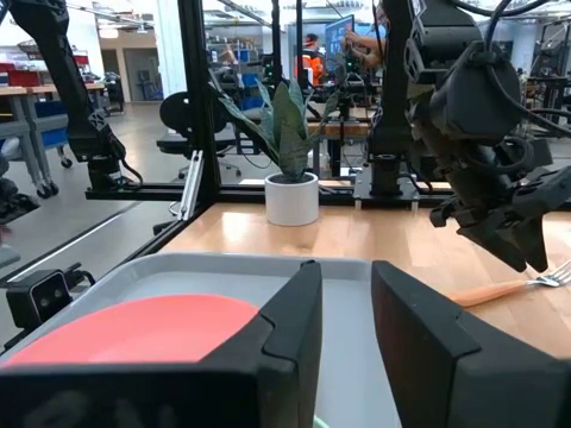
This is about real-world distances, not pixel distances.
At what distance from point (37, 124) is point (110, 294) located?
3.910 meters

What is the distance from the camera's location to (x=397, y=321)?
83mm

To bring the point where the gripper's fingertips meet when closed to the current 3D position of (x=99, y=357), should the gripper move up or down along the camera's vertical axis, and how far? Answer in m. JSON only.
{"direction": "down", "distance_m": 0.111}

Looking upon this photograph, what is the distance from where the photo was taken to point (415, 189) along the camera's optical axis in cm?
77.3

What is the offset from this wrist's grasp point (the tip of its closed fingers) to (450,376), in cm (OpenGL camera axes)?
(0.8, -0.7, 4.8)

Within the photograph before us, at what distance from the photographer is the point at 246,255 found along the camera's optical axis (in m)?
0.512

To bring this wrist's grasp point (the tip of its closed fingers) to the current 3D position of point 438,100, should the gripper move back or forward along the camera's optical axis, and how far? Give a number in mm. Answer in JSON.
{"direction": "forward", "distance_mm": 226}

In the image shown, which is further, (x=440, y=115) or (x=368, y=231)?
(x=368, y=231)

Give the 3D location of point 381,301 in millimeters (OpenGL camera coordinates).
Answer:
(24, -22, -94)

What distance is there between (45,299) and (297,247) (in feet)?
1.037

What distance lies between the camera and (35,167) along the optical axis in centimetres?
372.1

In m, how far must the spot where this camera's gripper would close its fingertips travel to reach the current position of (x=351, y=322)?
0.306

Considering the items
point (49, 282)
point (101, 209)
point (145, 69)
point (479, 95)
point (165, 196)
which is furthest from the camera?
point (145, 69)

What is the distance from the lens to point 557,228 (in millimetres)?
603

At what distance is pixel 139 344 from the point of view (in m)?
0.378

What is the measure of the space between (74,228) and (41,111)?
1526mm

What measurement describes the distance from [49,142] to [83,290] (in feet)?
13.104

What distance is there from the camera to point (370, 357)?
0.343 metres

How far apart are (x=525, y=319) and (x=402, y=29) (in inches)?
17.87

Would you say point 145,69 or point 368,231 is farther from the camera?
point 145,69

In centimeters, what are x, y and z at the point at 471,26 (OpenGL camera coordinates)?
(18.6, 18.7, -37.2)

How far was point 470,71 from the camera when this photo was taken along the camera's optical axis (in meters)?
0.303

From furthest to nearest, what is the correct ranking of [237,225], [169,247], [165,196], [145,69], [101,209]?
1. [145,69]
2. [101,209]
3. [165,196]
4. [237,225]
5. [169,247]

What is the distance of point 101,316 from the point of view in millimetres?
397

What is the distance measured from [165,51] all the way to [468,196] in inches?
173.89

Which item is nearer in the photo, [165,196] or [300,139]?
[300,139]

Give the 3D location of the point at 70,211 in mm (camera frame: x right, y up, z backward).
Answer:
(-1831, 25, -3455)
